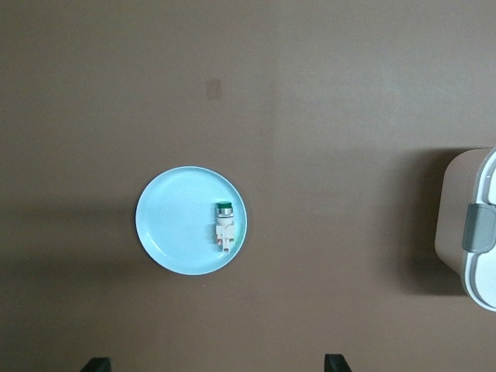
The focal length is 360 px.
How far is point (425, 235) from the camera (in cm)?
61.9
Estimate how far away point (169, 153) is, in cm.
59.0
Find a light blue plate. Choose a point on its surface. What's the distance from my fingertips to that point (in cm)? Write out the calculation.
Where the fingertips would meet: pixel (220, 363), depth ≈ 16.4 cm
Light blue plate: pixel (176, 210), depth ≈ 60.8 cm
Ahead = object depth - fingertip depth = 60.8 - 16.4 = 44.4 cm
Right of the fingertips ≈ -10.1 cm
Down from the fingertips ≈ -9.1 cm
Total distance = √(ahead² + right² + down²) = √(44.4² + (-10.1)² + (-9.1)²) = 46.4 cm
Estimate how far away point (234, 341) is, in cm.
66.6
